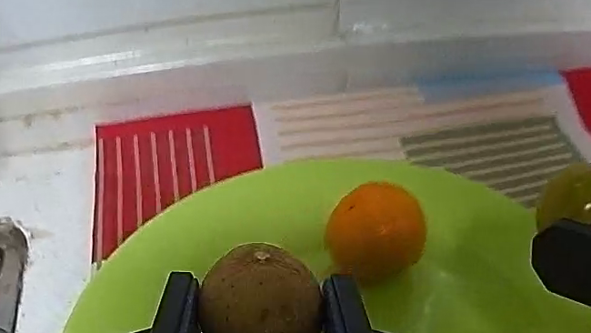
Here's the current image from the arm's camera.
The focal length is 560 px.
Which way could the orange citrus slide in the image and risk hitting the brown fruit at (260,307), left or right? Left
If this photo were printed on thin paper and held up to a light, would the brown fruit at (260,307) look to the left or right of the orange citrus when seen from the front? Left
A shout from the camera bounces off each object. Which of the brown fruit at (260,307) or the orange citrus sends its echo back slower? The orange citrus
Advising a photographer using on-camera flash on two matching objects: which risks being overexposed, the orange citrus or the brown fruit at (260,307)? The brown fruit
